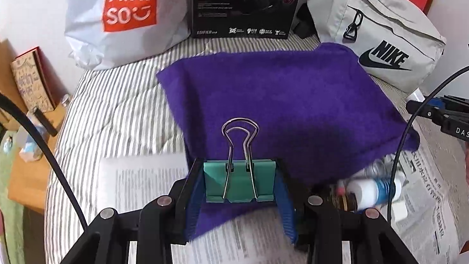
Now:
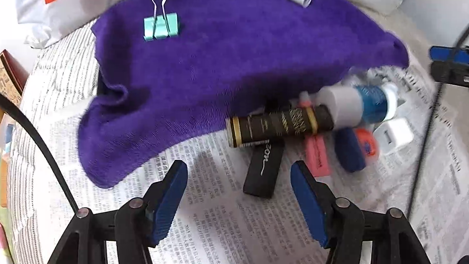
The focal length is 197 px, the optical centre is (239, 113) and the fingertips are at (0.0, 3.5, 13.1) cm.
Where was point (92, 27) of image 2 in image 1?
[157, 75]
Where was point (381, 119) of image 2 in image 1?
[388, 201]
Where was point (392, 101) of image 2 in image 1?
[398, 189]
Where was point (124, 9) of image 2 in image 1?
[191, 67]
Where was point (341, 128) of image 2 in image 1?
[361, 209]
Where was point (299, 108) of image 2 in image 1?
[337, 196]
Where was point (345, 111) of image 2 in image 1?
[366, 198]
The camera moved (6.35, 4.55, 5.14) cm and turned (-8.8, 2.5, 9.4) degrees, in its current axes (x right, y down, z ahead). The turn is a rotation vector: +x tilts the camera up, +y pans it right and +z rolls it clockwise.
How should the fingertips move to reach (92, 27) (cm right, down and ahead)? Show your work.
Match in image 1: (157, 75)
Lens distortion: too large to triangulate
Depth by eye ≈ 19.1 cm
Right of the camera ≈ -19.8 cm
Down from the camera ≈ -11.6 cm
From the fingertips = (right, down, depth) - fingertips = (-19.8, -11.6, 19.1) - (0.0, 3.5, 13.1) = (-19.8, -15.1, 6.0) cm
Between the fingers? no
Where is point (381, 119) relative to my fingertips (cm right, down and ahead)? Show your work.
Match in image 1: (388, 201)
Lens distortion: too large to triangulate
Depth by eye ≈ 14.4 cm
Right of the camera ≈ 12.8 cm
Down from the camera ≈ 0.5 cm
From the fingertips = (right, down, depth) - fingertips = (12.8, 0.5, 14.4) - (0.0, 3.5, 13.1) = (12.8, -3.0, 1.3) cm
Between the fingers? no
